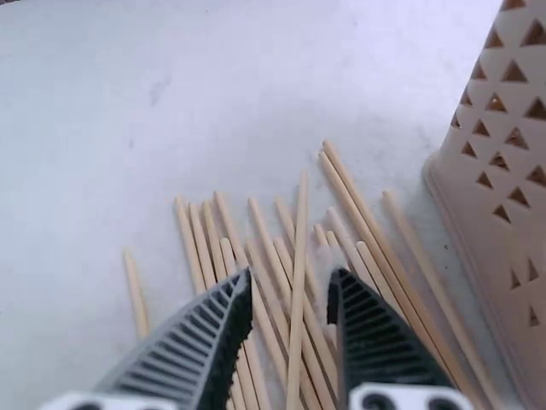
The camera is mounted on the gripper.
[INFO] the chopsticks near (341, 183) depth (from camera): 22.1 cm
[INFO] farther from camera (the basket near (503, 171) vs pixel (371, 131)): pixel (371, 131)
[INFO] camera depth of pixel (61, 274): 22.2 cm
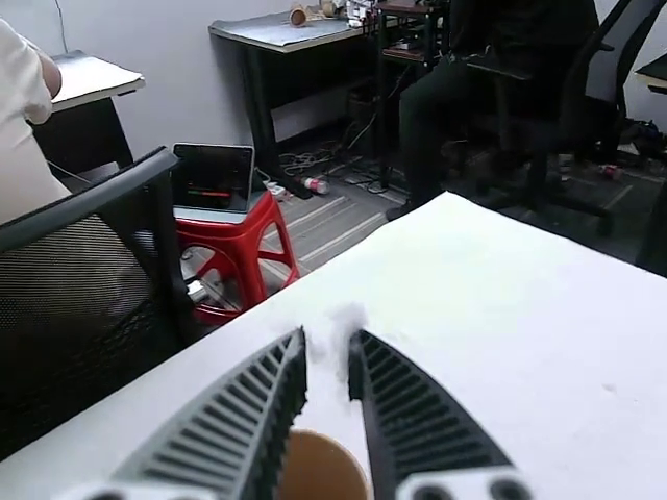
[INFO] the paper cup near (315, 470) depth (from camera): 24.1 cm
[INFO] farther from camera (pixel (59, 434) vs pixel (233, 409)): pixel (59, 434)
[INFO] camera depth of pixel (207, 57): 209.8 cm
